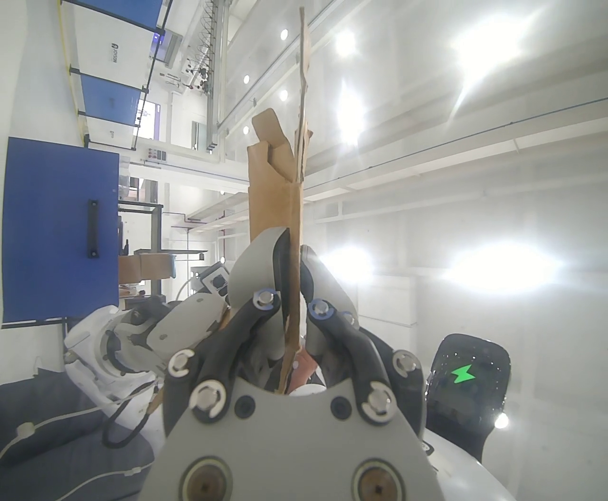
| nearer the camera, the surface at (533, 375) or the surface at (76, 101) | the surface at (533, 375) |
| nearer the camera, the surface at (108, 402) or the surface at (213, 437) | the surface at (213, 437) |
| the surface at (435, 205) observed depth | 4.1 metres |
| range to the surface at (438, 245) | 4.1 metres |
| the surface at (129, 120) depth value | 4.2 metres |
